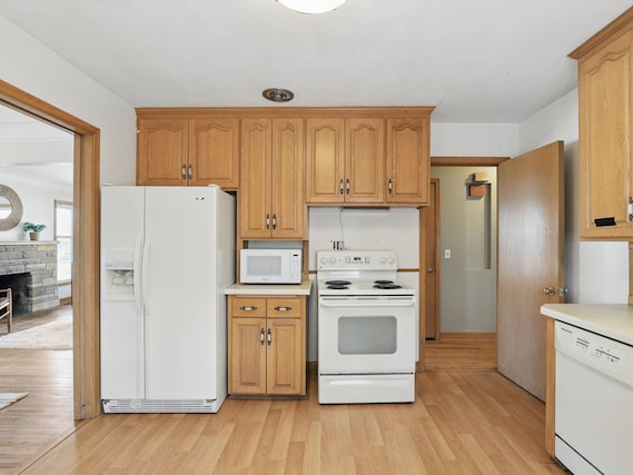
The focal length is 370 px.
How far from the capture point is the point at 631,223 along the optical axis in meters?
1.79

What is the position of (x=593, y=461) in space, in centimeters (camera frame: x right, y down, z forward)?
(129, 104, 169)

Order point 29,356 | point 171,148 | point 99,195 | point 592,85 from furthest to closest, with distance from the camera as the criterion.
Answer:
point 29,356 → point 171,148 → point 99,195 → point 592,85

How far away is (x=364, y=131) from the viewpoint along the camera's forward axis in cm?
311

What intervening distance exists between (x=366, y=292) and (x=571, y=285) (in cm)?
156

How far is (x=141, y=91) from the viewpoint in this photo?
2772mm

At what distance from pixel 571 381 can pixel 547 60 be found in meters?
1.88

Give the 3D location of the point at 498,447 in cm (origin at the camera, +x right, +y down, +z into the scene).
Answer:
(110, 127, 221)

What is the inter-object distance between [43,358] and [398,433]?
3.84 m

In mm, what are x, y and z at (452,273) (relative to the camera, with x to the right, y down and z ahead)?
(1728, 452, 4649)

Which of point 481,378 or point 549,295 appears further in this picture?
point 481,378

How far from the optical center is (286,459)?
2.10m

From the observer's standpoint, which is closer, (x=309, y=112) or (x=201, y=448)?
(x=201, y=448)

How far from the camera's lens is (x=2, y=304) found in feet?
16.1

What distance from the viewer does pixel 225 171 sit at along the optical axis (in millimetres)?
3126

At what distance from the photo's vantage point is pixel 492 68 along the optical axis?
2360 mm

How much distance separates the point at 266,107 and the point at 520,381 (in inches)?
124

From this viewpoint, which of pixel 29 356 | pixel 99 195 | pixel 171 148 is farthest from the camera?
pixel 29 356

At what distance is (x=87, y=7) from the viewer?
1.77 meters

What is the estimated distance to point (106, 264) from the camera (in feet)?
8.54

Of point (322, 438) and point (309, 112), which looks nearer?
point (322, 438)

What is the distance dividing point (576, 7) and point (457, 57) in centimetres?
62

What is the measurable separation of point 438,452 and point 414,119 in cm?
245
